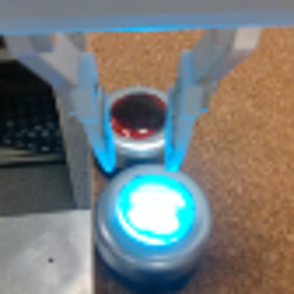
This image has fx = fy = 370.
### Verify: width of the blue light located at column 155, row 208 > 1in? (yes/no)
yes

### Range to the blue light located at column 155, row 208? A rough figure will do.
20cm

